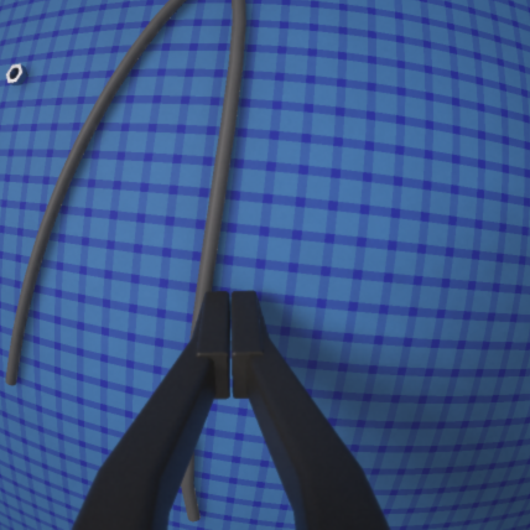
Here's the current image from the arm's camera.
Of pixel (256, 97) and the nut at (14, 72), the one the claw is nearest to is pixel (256, 97).
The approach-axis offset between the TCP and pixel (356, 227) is 10mm.
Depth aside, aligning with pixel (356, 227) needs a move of 47mm to the right and 29mm up.
